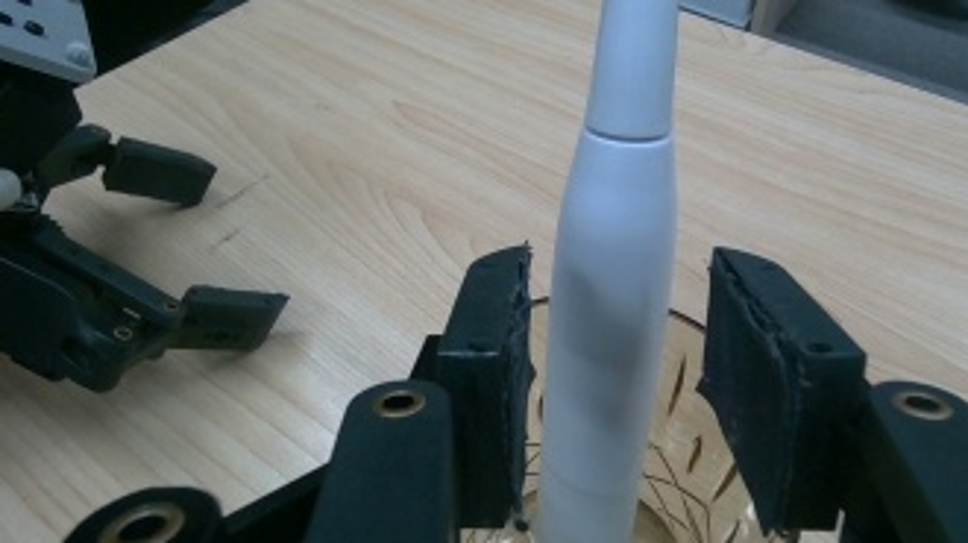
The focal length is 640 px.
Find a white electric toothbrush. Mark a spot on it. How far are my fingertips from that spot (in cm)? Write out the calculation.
Where the fingertips would meet: pixel (615, 295), depth ≈ 11.2 cm
White electric toothbrush: pixel (620, 203), depth ≈ 9.0 cm
Forward = object depth − fingertip depth = 9.0 − 11.2 = -2.2 cm
Right of the fingertips ≈ -0.1 cm
Down from the fingertips ≈ -1.4 cm
Distance = √(forward² + right² + down²) = √((-2.2)² + (-0.1)² + (-1.4)²) = 2.6 cm
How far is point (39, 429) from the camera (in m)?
0.230
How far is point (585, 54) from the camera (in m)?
0.388
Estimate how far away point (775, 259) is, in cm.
28.5
